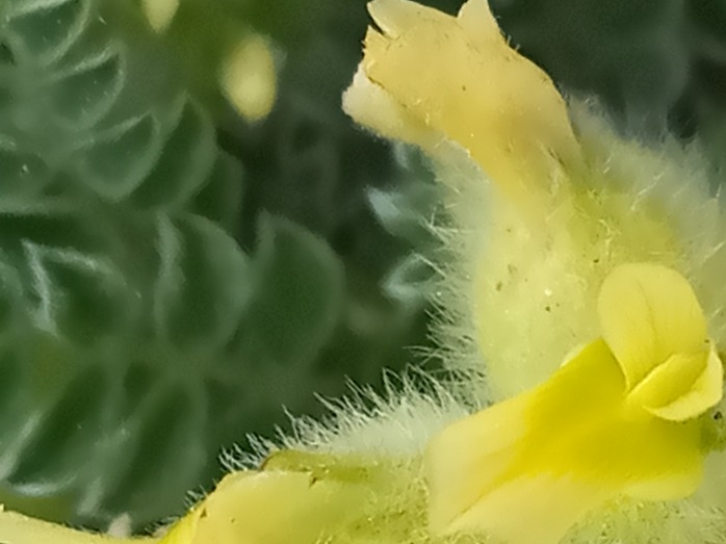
The image puts the yellow flower near (588,424) at a depth of 4.2 inches.
